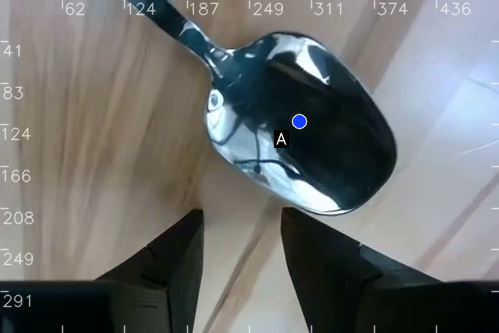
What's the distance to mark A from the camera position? Roughly 0.089m from the viewpoint.
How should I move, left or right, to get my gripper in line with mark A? Right, judging by the image.
